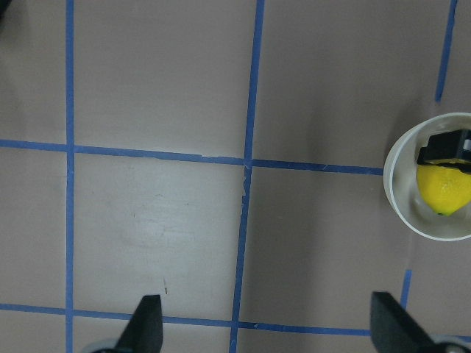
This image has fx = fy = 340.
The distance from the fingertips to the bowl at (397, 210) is 0.289 m.
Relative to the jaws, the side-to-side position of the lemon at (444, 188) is 0.229 m right.
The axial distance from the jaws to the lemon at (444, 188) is 0.245 m.
